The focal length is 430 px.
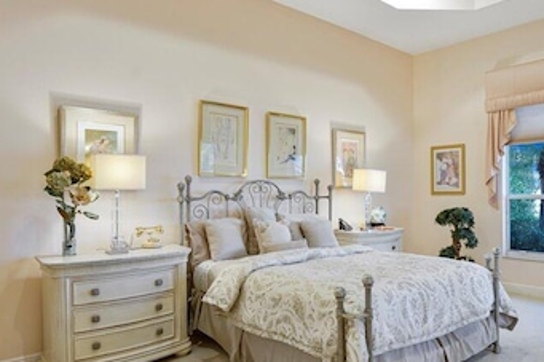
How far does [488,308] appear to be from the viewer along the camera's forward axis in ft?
10.4

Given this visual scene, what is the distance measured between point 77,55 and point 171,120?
0.91m

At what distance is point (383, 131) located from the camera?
6.18 m

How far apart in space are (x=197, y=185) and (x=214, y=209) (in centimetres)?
31

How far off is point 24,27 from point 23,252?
5.67ft

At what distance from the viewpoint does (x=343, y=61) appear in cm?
575

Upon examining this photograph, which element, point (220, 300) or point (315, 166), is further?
point (315, 166)

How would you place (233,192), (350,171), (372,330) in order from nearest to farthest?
1. (372,330)
2. (233,192)
3. (350,171)

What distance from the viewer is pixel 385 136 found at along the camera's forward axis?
6.20 meters

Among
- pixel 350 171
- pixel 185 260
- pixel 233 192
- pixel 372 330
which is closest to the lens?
pixel 372 330

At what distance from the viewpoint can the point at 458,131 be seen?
5.92m

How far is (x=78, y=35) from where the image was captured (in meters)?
3.93

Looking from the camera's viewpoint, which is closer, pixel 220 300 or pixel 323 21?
pixel 220 300

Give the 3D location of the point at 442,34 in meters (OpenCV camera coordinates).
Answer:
(2.42, -2.06, 5.69)

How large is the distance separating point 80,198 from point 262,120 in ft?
6.93

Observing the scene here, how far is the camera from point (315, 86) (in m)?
5.45

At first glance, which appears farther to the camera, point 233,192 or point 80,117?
point 233,192

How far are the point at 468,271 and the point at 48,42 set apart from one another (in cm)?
379

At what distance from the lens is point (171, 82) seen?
4372 mm

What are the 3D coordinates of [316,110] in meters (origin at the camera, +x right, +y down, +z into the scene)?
(0.61, -0.89, 5.45)

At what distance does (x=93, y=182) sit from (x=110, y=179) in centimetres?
21

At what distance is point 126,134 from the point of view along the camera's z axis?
409cm

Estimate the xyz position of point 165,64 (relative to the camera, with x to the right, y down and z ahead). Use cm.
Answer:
(-96, -110, 434)
